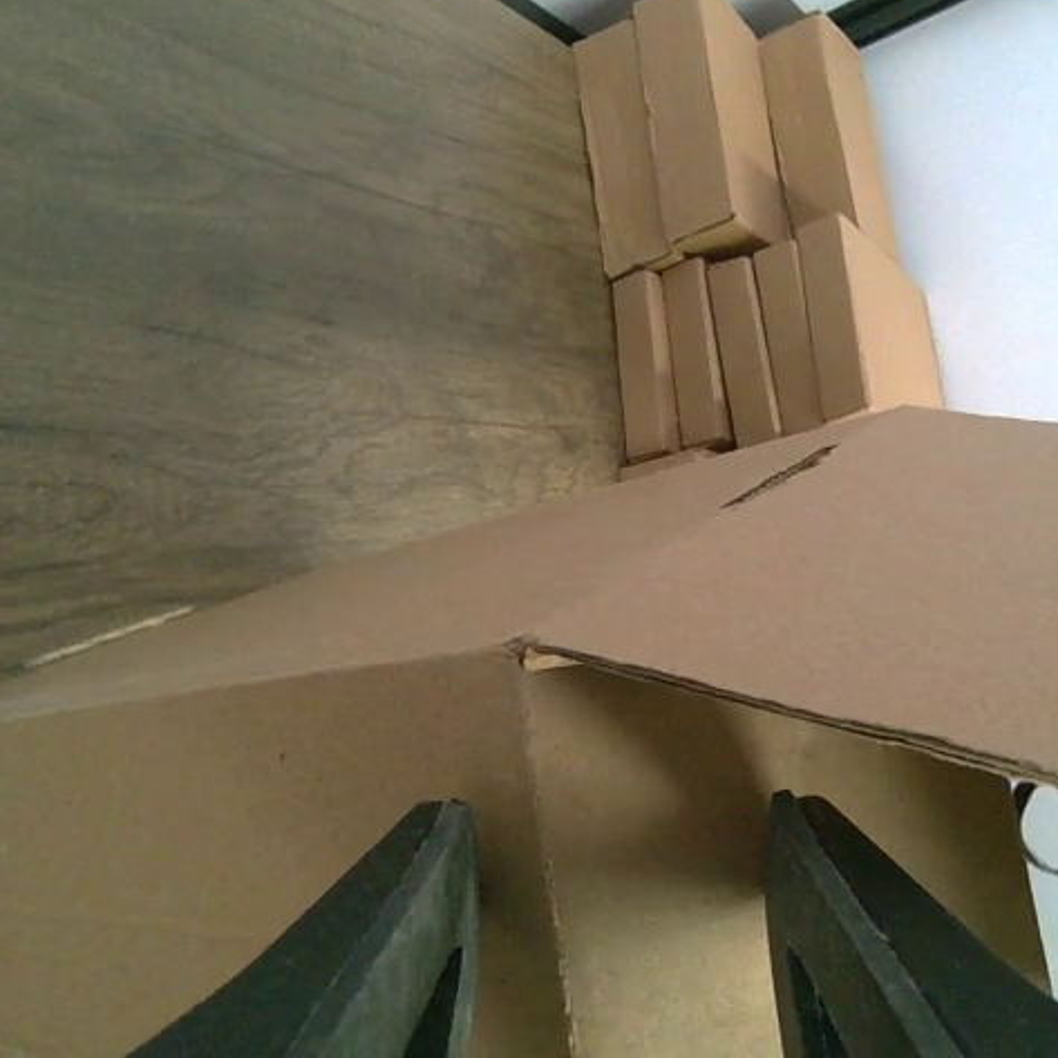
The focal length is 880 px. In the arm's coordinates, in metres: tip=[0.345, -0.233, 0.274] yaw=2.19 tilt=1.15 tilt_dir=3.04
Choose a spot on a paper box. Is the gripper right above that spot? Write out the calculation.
Paper box: at (124, 813)
Going straight down, the gripper lands at: (623, 848)
Offset right in the image: about -0.012 m
Offset up in the image: about 0.004 m
Image right, in the arm's axes = (cos(yaw), sin(yaw)) = (cos(2.19), sin(2.19)) = (-0.580, 0.814)
Image up, in the arm's axes = (-sin(yaw), cos(yaw)) = (-0.814, -0.580)
Move = offset right * image right + offset up * image up = -0.012 * (-0.580, 0.814) + 0.004 * (-0.814, -0.580) = (0.004, -0.012) m
Target = tip + move = (0.345, -0.233) + (0.004, -0.012) = (0.349, -0.245) m
Distance to move = sqrt(0.004^2 + (-0.012)^2) = 0.013 m
Lined up (within 0.02 m)? 0.013 < 0.02, so yes
